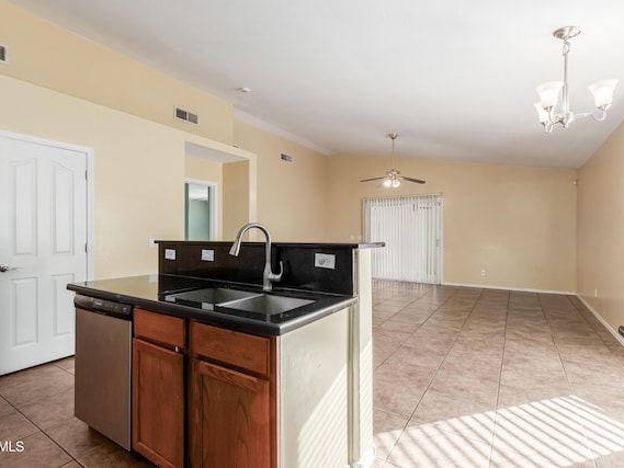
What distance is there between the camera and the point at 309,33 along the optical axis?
2.94 m

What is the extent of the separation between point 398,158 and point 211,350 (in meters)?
7.77

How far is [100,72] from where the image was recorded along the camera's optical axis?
12.6 feet

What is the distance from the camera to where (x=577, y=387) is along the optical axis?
112 inches

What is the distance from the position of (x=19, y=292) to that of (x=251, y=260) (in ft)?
7.69

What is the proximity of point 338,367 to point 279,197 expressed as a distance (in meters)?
6.10

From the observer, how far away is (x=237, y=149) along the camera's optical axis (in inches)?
211

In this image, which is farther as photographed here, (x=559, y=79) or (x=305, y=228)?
(x=305, y=228)

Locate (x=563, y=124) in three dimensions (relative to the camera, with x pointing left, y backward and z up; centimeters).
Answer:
(-194, -275, 85)

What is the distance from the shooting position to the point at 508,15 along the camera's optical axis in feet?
7.40

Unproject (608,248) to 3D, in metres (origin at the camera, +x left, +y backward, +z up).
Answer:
(-3.77, -4.58, -0.18)

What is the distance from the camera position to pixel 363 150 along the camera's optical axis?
8.27 meters

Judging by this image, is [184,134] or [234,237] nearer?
[184,134]

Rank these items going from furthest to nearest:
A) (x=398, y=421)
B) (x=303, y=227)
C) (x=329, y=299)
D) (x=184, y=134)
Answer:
(x=303, y=227), (x=184, y=134), (x=398, y=421), (x=329, y=299)

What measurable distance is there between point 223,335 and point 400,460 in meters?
1.31

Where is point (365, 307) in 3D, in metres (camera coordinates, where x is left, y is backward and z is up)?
(-0.29, -1.87, -0.40)

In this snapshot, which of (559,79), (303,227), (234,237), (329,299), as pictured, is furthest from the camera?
(303,227)

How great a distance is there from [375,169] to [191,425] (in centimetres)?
803

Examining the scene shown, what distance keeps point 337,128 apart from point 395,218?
3.27m

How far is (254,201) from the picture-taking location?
19.2ft

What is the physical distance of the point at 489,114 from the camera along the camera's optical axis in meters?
4.12

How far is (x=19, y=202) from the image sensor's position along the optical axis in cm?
288

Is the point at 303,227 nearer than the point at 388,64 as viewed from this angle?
No
